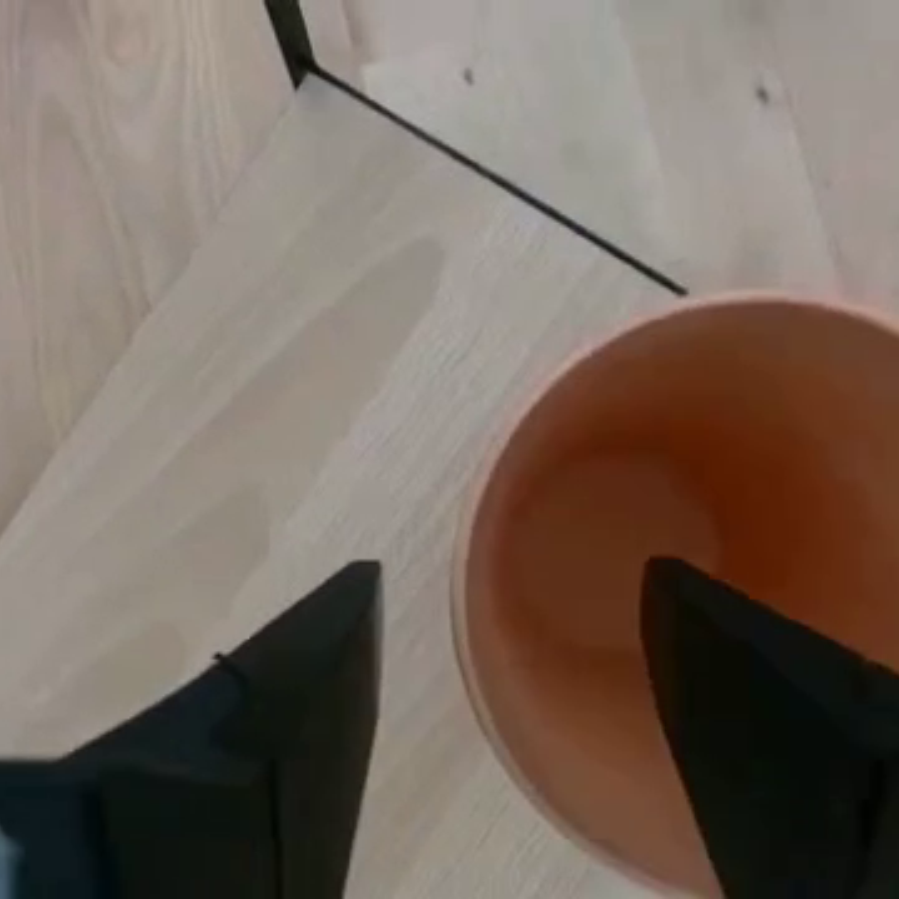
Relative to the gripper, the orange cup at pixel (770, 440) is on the right.
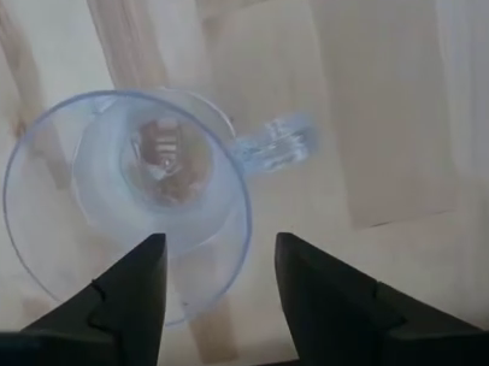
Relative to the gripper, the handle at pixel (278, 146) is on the right.
